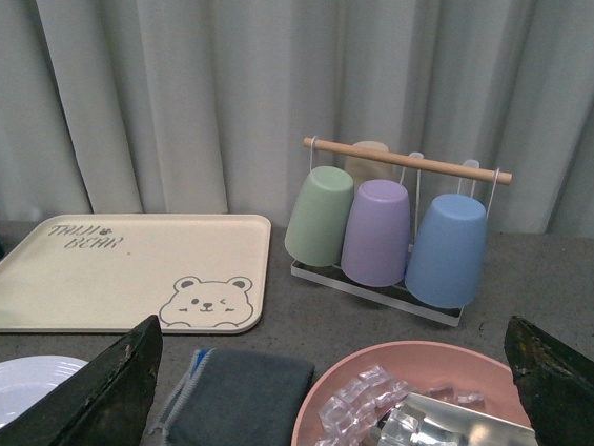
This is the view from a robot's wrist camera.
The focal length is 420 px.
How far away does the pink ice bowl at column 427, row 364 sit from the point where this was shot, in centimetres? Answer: Roughly 34.6 centimetres from the viewpoint.
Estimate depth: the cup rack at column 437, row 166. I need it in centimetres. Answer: The camera is 49.1 centimetres from the cup rack at column 437, row 166.
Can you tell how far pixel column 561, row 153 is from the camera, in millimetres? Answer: I'd say 630 millimetres.
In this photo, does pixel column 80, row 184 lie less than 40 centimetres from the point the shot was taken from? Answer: No
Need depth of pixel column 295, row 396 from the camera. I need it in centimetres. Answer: Approximately 38.6 centimetres.
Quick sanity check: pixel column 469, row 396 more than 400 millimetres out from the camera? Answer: No
